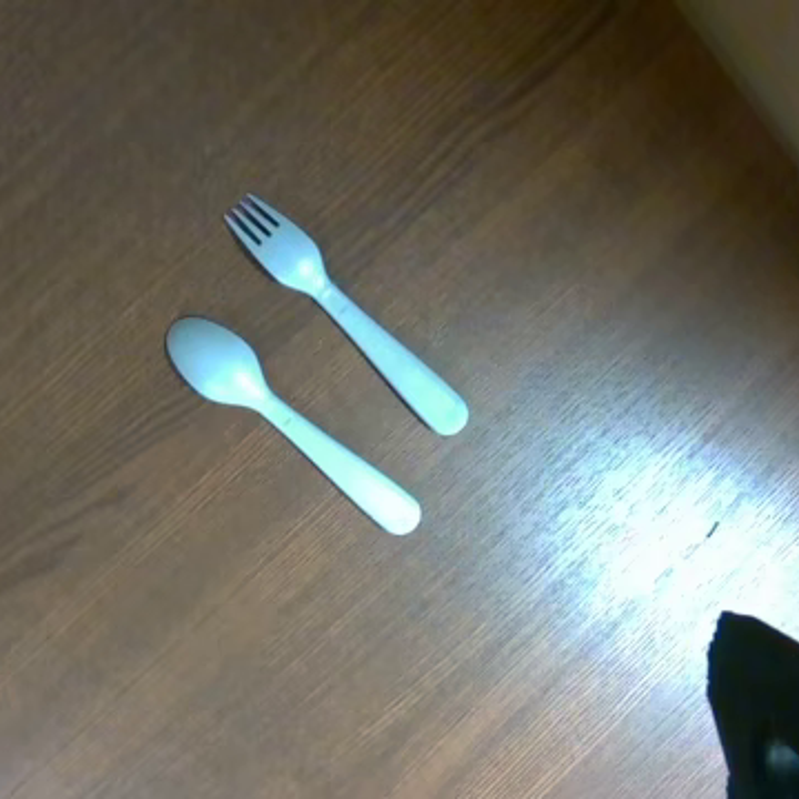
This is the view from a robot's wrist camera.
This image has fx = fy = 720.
Question: Relative to the fork at [269, 234], is steering to the right a move toward or away from it?
Answer: Away from

Question: Dragging the fork at [269, 234] to the left in the image: away from the centre or toward the centre?
Answer: Away from the centre

